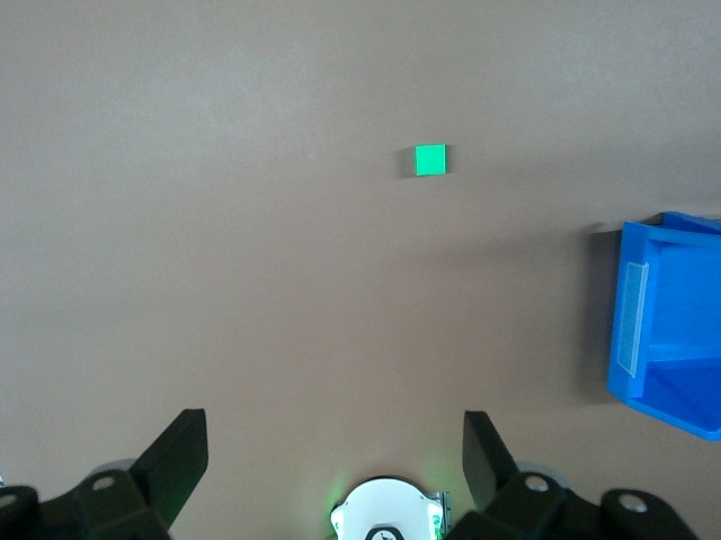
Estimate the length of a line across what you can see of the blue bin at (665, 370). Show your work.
Physical size ~ 25.4 cm
Edges: (664, 215), (664, 421)
Size in pixels = 421 - 215 = 206 px
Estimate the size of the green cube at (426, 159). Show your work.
Physical size ~ 3.6 cm
Edges: (414, 160), (445, 159)
Size in pixels = sqrt((445 - 414)**2 + (160 - 159)**2) = 31 px
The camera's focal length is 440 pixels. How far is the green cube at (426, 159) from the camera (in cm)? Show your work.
Distance from the camera = focal length * physical size / size in pixels = 440 * 3.6 / 31 = 51.1 cm
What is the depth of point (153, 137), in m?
0.538
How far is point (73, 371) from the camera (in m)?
0.643
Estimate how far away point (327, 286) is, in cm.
58.8
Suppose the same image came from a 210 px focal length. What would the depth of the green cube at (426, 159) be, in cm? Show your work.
Distance from the camera = focal length * physical size / size in pixels = 210 * 3.6 / 31 = 24.4 cm
